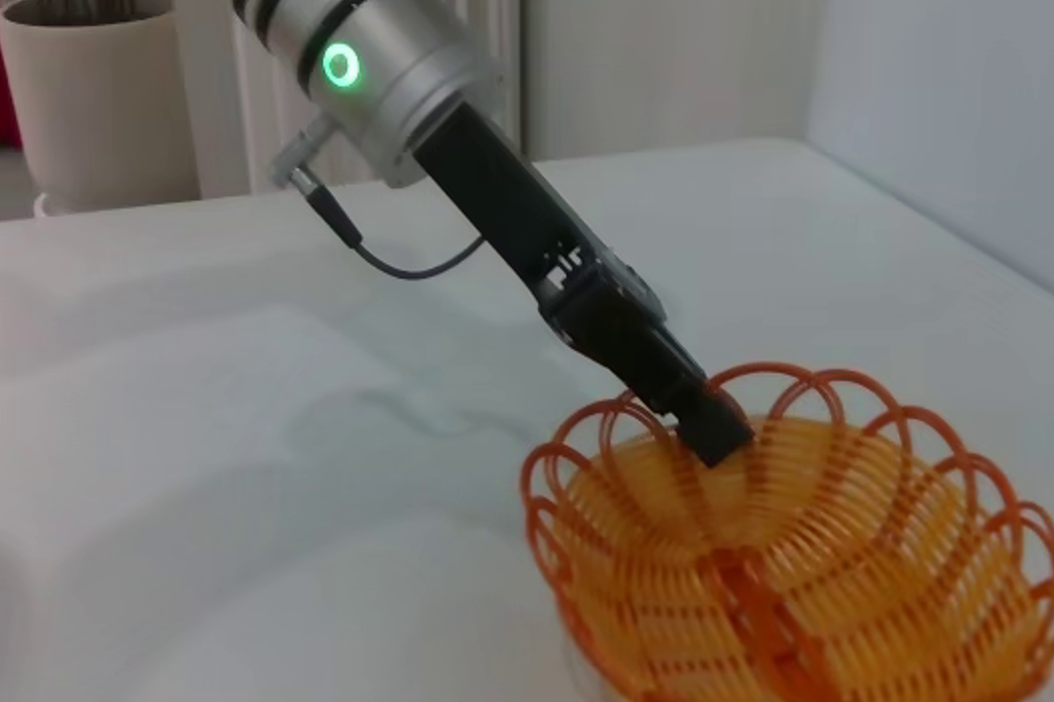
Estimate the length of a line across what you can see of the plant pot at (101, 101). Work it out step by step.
Actual size: about 25.3 cm
Opposite edges: (17, 112), (182, 88)
Size in the image = sqrt((182 - 17)^2 + (112 - 88)^2) = 167 px
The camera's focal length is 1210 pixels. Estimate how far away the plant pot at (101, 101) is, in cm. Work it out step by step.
Distance = focal length * actual size / size in the image = 1210 * 25.3 / 167 = 183.3 cm
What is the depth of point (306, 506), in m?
0.456
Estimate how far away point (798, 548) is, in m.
0.391
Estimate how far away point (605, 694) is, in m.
0.366
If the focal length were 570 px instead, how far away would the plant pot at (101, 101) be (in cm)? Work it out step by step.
Distance = focal length * actual size / size in the image = 570 * 25.3 / 167 = 86.4 cm
